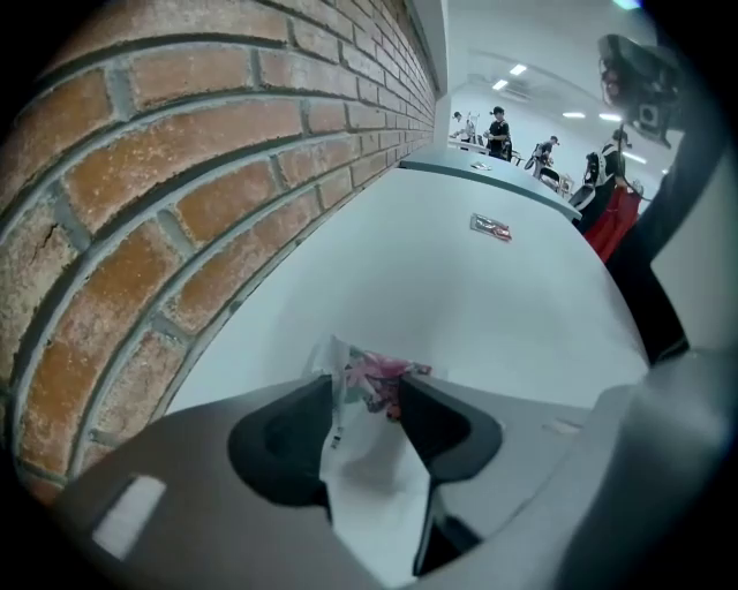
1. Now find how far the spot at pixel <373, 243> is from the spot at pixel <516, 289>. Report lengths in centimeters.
17.7
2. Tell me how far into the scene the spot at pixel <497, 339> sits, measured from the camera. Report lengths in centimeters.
12.3
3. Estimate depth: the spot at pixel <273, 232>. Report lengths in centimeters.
18.0
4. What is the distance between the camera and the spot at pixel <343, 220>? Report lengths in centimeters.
25.8
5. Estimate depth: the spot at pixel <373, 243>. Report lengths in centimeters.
21.3
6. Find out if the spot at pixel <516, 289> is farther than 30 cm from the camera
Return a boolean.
False
